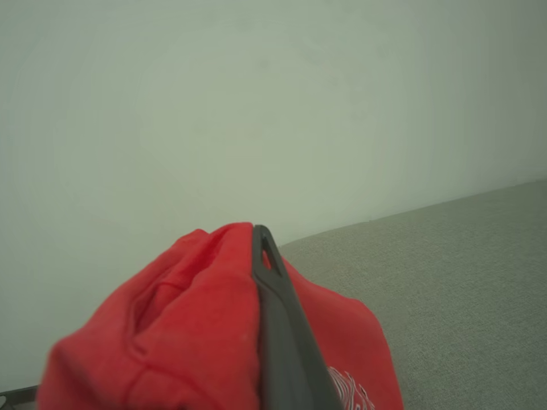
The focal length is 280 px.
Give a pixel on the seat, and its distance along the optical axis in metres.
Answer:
(468, 285), 0.323 metres

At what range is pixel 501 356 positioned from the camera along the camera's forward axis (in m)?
0.238

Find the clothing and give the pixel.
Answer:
(182,341)

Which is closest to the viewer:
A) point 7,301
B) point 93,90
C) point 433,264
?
point 433,264

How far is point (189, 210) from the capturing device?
22.28 inches

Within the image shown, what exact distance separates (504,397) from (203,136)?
0.522m

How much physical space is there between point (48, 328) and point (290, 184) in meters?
0.659

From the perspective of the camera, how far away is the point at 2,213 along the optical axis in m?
0.512

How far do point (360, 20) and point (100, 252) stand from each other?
0.659 m

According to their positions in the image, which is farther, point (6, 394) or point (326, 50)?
point (6, 394)

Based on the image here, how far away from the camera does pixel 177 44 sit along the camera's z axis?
46.9 centimetres

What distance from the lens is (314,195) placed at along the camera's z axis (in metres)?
0.589

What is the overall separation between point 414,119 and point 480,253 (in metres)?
0.297

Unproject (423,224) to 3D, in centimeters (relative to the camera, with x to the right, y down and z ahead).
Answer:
(25.4, 3.3, 48.3)

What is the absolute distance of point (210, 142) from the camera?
52.7cm

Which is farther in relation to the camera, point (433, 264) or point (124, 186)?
point (124, 186)

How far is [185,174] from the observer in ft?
1.773

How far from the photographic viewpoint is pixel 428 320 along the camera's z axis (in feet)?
0.954

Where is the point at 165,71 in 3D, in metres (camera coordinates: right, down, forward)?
(-0.182, -0.225, 0.479)
